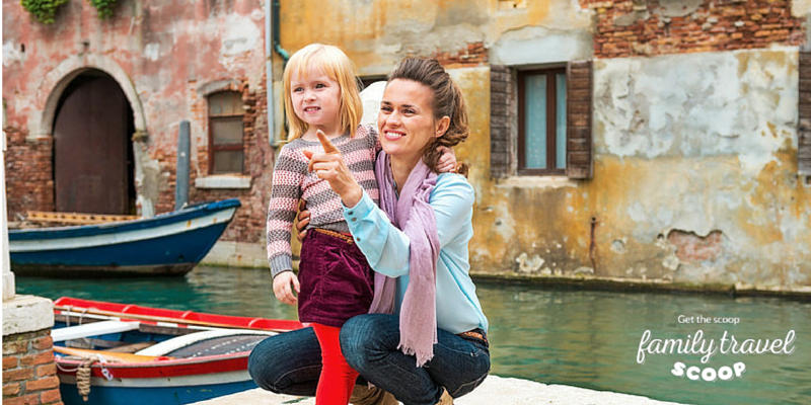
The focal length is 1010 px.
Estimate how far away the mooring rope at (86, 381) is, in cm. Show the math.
Edge pixels: (94, 355), (83, 401)
True size ≈ 26.3 cm
Apparent size = √((94 − 83)² + (401 − 355)²) = 47 px
Depth = focal length × true size ÷ apparent size = 1010 × 26.3 ÷ 47 = 565.2 cm
